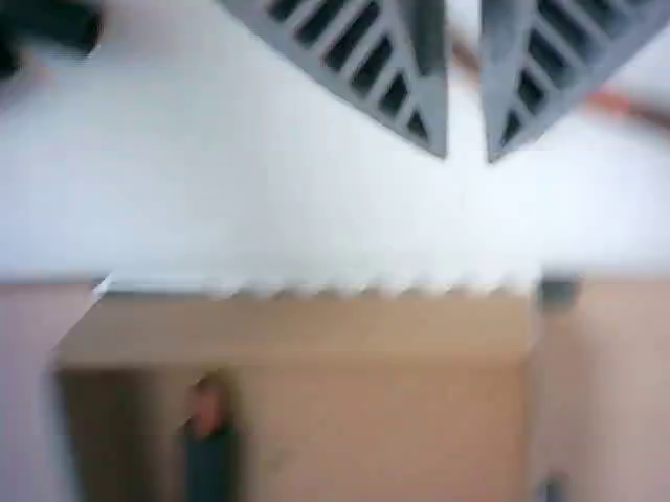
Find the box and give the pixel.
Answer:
[418,344]

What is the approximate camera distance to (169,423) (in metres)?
0.29

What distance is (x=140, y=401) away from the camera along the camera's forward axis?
11.53 inches
